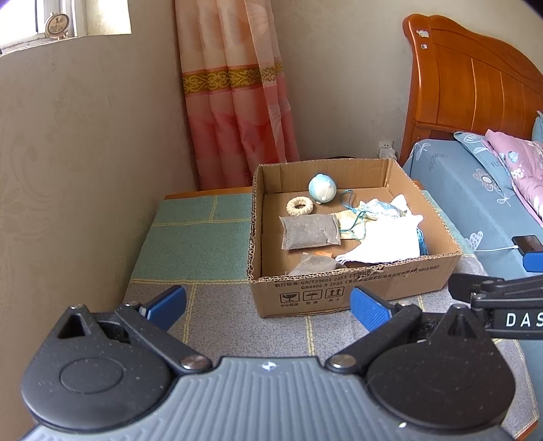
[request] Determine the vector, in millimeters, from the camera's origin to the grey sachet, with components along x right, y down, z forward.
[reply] (57, 7, 337)
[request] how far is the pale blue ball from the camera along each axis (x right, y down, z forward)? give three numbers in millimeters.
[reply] (85, -62, 394)
